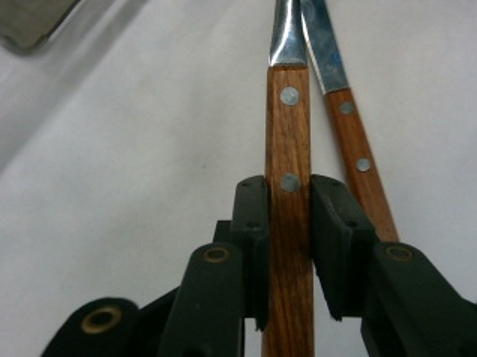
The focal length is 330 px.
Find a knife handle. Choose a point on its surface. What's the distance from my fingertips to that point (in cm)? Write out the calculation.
Where the fingertips would meet: at (288, 201), depth ≈ 11.4 cm
Knife handle: at (360, 168), depth ≈ 14.5 cm
Ahead = object depth - fingertip depth = 14.5 - 11.4 = 3.1 cm
Right of the fingertips ≈ 3.5 cm
Down from the fingertips ≈ -1.3 cm
Straight-line distance = sqrt(ahead^2 + right^2 + down^2) = sqrt(3.1^2 + 3.5^2 + (-1.3)^2) = 4.9 cm
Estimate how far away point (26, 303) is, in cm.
13.6
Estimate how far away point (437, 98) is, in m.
0.17
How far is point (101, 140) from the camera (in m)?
0.15
